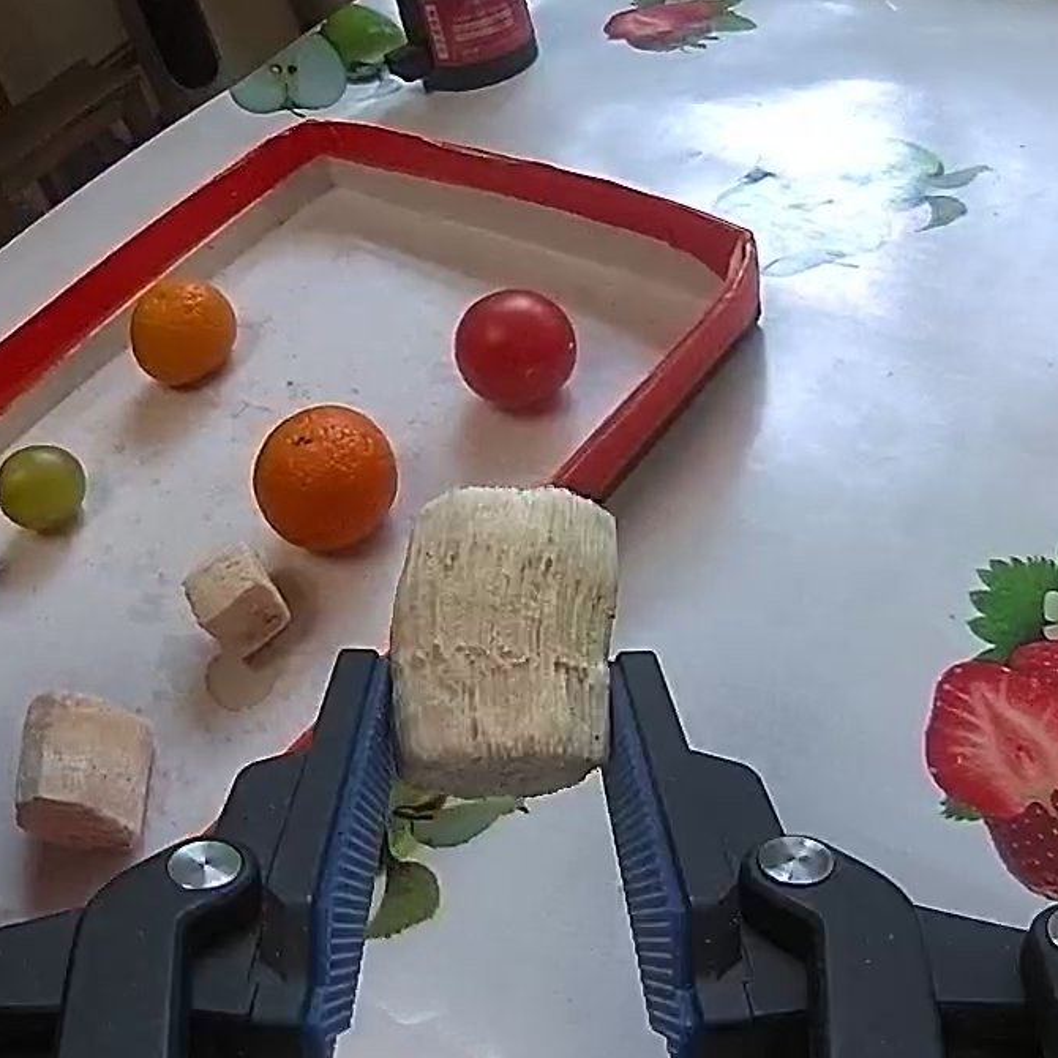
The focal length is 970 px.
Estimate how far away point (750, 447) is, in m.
0.241
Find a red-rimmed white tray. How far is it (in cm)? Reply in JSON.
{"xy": [346, 243], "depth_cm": 34.8}
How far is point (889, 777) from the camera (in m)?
0.173
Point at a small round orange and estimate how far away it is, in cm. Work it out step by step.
Position in the image: (327, 477)
Opposite edges: (274, 530), (377, 427)
Size in pixels = √((377 - 274)² + (530 - 427)²) = 146 px
Real size ≈ 3.6 cm
Depth = focal length · real size / size in pixels = 970 · 3.6 / 146 = 23.9 cm
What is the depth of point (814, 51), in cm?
38.1
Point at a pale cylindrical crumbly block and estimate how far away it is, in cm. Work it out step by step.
Position in the image: (504, 599)
Opposite edges: (390, 640), (608, 645)
Size in pixels = √((608 - 390)² + (645 - 640)²) = 218 px
Real size ≈ 2.7 cm
Depth = focal length · real size / size in pixels = 970 · 2.7 / 218 = 12.0 cm
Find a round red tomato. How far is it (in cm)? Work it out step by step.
Position in the image: (512, 343)
Opposite edges: (453, 349), (575, 349)
Size in pixels = 575 - 453 = 122 px
Real size ≈ 3.2 cm
Depth = focal length · real size / size in pixels = 970 · 3.2 / 122 = 25.4 cm
